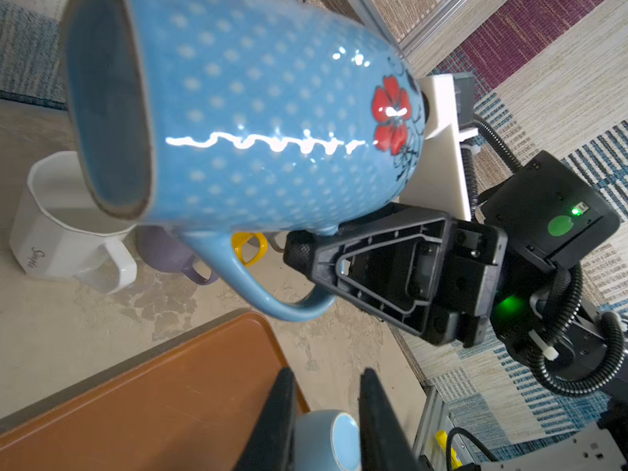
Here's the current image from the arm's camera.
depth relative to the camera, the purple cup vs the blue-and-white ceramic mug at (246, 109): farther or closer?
farther

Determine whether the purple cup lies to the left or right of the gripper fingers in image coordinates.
left

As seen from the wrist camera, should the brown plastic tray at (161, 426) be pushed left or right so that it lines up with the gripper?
right

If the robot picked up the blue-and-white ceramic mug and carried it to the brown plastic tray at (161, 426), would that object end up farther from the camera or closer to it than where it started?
farther

